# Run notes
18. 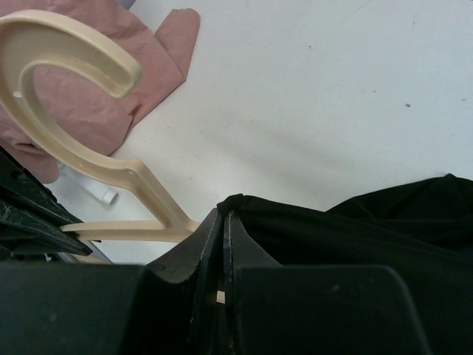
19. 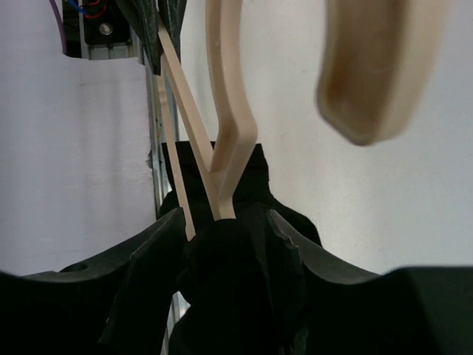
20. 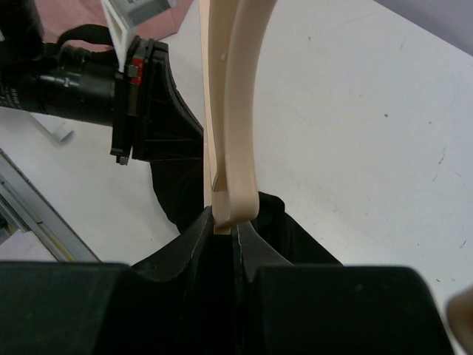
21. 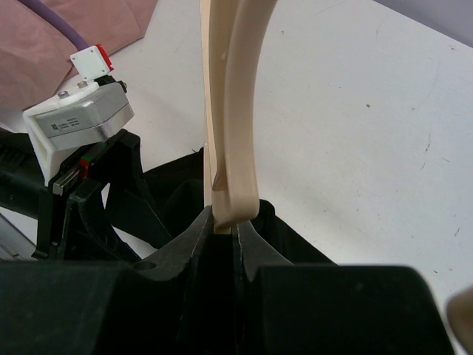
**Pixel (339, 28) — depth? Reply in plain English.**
About 20.8 inches.

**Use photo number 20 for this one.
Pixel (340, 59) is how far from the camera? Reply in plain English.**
I'd estimate 20.9 inches.

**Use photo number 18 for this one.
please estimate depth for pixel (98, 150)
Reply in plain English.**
Depth: 21.7 inches.

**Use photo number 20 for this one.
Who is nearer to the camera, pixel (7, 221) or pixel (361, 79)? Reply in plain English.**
Closer: pixel (7, 221)

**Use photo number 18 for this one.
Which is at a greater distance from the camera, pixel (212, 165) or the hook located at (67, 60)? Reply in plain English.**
Pixel (212, 165) is further.

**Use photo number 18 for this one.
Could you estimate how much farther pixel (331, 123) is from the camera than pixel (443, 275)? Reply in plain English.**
5.9 inches farther.

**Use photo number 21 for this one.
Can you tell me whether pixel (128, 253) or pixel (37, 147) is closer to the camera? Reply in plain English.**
Pixel (37, 147) is closer.

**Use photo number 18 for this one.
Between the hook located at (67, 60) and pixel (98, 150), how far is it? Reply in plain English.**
They're about 20.2 inches apart.

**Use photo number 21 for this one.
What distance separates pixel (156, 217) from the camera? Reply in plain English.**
Roughly 10.9 inches from the viewpoint.

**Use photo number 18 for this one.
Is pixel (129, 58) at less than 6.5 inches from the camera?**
Yes.

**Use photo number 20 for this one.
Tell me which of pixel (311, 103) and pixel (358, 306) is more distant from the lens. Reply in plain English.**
Pixel (311, 103) is the more distant one.

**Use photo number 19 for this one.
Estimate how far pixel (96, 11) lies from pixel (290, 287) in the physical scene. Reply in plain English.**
Looks like 20.3 inches.

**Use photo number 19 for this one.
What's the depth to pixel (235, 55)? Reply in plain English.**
Roughly 3.5 inches from the viewpoint.

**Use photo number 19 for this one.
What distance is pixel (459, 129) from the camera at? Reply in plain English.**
Roughly 18.0 inches.

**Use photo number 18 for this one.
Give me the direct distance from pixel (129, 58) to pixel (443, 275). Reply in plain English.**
About 15.3 inches, straight-line.

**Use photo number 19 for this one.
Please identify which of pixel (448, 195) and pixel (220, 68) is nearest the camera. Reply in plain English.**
It looks like pixel (220, 68) is nearer.

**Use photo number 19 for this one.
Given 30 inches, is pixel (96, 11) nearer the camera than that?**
Yes.

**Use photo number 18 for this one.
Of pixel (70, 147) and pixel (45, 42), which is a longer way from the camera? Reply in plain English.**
Pixel (70, 147) is the more distant one.

